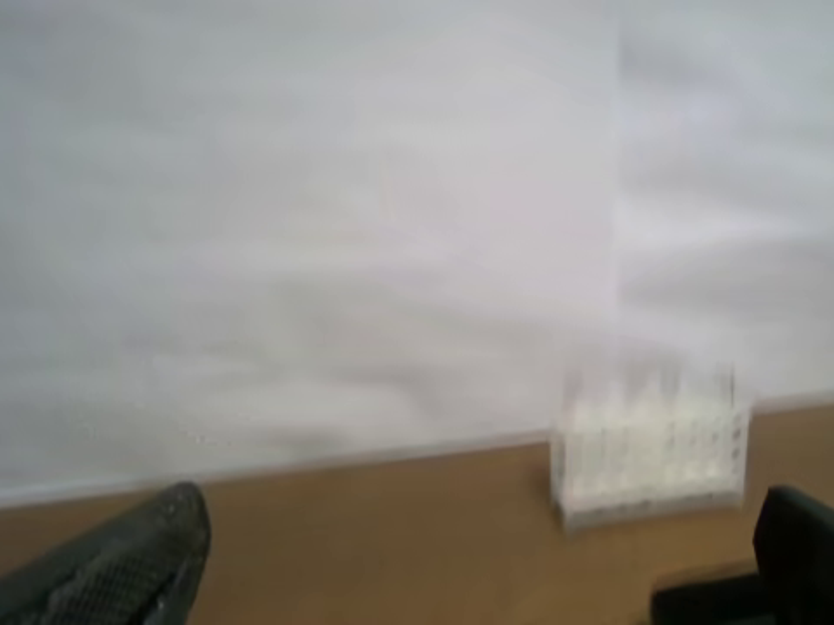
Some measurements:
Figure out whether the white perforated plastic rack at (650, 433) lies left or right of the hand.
Right
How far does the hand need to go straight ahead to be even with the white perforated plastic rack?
34.1 cm
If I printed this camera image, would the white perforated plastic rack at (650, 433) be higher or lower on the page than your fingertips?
Higher
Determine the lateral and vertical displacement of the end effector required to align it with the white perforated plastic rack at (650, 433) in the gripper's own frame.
13.3 cm to the right / 24.7 cm down
